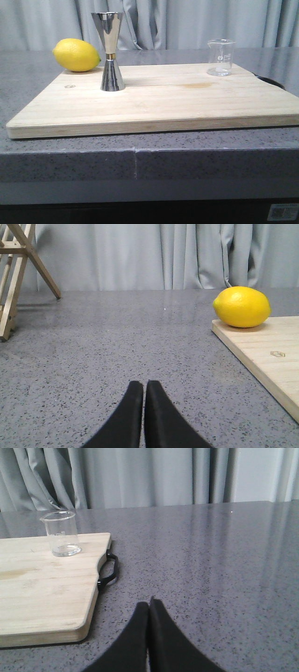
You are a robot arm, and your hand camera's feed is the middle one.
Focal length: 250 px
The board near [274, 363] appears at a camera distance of 304 mm.
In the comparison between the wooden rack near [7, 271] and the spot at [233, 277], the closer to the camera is the wooden rack near [7, 271].
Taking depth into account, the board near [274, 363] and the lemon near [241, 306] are 102 mm apart.
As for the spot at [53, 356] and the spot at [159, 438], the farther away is the spot at [53, 356].
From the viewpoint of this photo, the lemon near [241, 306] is 371 mm away.
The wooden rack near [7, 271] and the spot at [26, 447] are 377 mm apart.
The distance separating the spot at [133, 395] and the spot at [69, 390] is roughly 207 mm.
